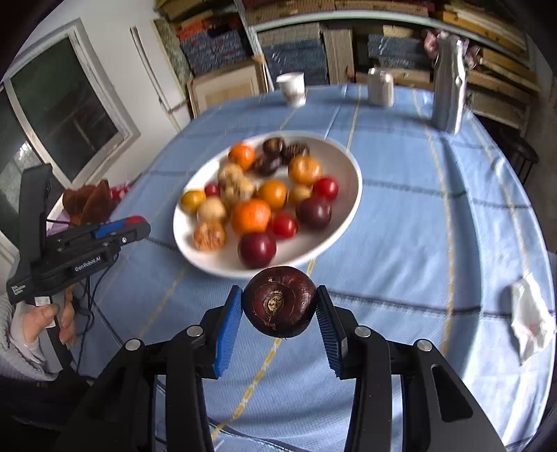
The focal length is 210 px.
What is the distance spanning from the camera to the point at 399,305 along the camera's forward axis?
0.582ft

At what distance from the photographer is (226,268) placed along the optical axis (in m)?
0.227

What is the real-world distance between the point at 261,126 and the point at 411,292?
463mm

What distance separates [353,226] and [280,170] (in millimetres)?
147

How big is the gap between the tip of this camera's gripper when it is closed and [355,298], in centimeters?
10.2

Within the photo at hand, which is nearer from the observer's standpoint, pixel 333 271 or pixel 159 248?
pixel 333 271

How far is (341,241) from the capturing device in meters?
0.236

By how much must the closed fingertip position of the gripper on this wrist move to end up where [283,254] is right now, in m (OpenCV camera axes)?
(0.003, -0.018, 0.102)

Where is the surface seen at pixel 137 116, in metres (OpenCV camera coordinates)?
(-0.965, -0.819, 1.040)

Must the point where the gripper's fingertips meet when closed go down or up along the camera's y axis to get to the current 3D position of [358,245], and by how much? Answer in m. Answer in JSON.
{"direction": "up", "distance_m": 0.027}

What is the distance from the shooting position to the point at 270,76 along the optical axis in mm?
1152

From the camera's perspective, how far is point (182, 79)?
1.224 m

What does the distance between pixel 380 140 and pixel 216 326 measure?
0.387m

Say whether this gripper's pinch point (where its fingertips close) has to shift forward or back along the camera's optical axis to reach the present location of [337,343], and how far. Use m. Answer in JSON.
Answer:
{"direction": "back", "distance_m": 0.058}

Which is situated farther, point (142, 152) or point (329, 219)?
point (142, 152)

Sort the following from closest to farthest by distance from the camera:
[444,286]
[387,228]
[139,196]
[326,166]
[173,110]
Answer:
[444,286]
[387,228]
[326,166]
[139,196]
[173,110]

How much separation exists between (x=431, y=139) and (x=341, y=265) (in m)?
0.327

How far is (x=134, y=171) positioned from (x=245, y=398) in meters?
1.472

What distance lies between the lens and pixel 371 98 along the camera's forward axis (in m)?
0.405

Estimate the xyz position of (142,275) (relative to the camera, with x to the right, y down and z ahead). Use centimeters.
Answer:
(-21.6, 6.1, 28.4)

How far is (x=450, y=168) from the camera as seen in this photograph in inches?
9.87

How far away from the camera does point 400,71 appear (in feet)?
2.678

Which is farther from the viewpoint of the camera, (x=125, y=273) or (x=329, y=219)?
(x=125, y=273)

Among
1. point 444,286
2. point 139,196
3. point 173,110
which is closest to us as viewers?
point 444,286

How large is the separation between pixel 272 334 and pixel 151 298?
23.2cm

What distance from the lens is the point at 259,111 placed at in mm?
537

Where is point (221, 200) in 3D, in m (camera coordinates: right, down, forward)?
(-0.079, -0.050, 0.279)
